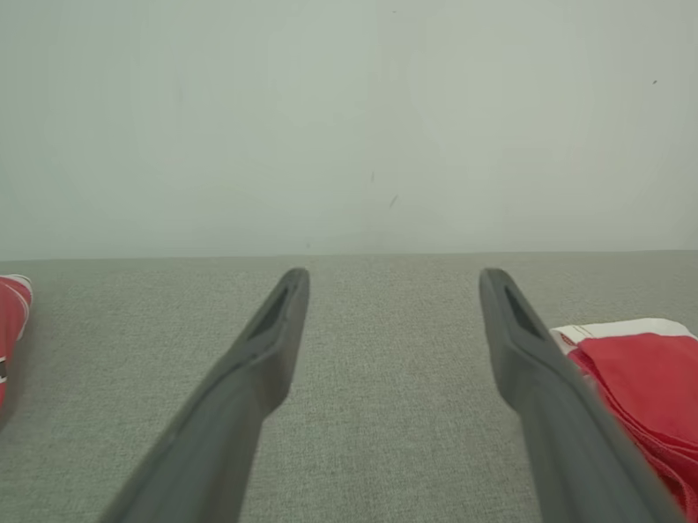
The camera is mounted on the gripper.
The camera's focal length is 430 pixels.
Operator: Calculate the distance from the spot at pixel <45, 213> to the spot at pixel <394, 426>. Report lengths in cm.
Robot: 51.0
Operator: Determine whether the spot at pixel <394, 426> is located at a distance greater than 40 cm from the camera.
Robot: No
Operator: How distant is the spot at pixel <398, 144> from the spot at pixel <90, 158>? Report lengths in cm.
Robot: 37.1
Operator: What's the distance to the spot at pixel <45, 213> from the camera position? Report lengths in cm.
Robot: 54.2
Operator: Is the spot at pixel <46, 476> farther from the camera than the spot at pixel <90, 158>?
Robot: No
Operator: the depth at the spot at pixel <398, 144>? Report lengths in cm.
Robot: 56.6
Operator: Guess how far the spot at pixel <91, 79> is from the lens. Report lengths in cm.
Robot: 48.2
